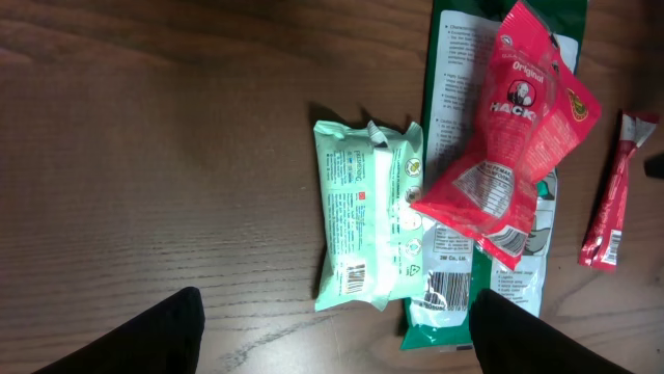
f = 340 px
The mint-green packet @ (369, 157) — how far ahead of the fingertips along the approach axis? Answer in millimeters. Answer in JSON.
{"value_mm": 136}
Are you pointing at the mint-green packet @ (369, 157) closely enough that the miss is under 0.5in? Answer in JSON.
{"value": false}
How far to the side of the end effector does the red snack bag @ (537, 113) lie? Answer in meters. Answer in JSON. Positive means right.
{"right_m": 0.129}
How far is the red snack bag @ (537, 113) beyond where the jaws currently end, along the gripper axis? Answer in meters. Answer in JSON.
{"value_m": 0.141}
